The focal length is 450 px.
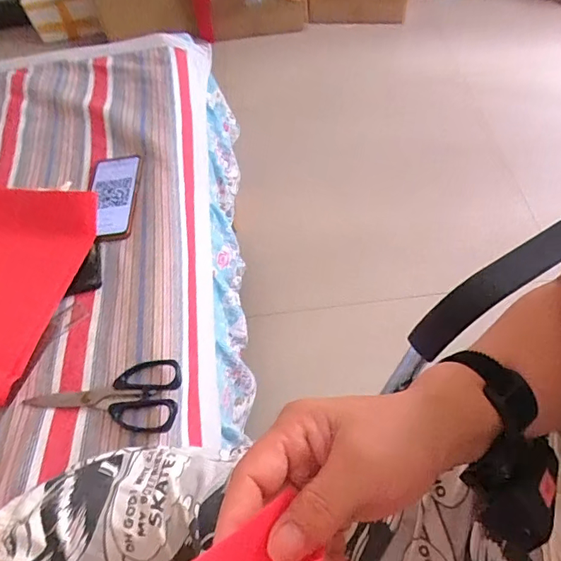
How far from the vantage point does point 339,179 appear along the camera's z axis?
1.618 m

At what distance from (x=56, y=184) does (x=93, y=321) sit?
291 mm

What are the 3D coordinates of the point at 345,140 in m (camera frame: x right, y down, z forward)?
(0.212, -0.453, 1.474)

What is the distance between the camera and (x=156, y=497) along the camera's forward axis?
40.4cm

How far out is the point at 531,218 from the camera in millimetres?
1572

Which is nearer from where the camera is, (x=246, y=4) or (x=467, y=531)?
(x=467, y=531)

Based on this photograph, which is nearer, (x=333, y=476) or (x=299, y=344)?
(x=333, y=476)

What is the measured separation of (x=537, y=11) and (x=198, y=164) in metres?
1.144

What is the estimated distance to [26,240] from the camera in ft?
2.191

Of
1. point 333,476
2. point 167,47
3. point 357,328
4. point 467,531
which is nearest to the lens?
point 333,476

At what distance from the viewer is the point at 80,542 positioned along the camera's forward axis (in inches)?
15.46

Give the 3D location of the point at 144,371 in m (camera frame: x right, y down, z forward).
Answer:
(-0.162, 0.109, 0.542)

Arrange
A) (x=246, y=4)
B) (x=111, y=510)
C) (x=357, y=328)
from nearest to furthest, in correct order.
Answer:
(x=111, y=510) < (x=357, y=328) < (x=246, y=4)

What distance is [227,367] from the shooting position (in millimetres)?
764

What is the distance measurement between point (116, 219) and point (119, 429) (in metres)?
0.325

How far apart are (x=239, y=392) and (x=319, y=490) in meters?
0.640

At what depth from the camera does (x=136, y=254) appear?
0.655m

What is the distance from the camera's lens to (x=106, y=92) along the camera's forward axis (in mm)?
889

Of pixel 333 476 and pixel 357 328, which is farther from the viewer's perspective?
pixel 357 328

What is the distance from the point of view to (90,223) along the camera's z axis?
2.224 ft

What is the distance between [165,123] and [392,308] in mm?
693

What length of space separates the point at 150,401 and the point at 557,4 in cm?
154.6

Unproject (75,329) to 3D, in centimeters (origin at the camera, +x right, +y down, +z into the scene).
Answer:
(-26.9, 6.4, 59.5)
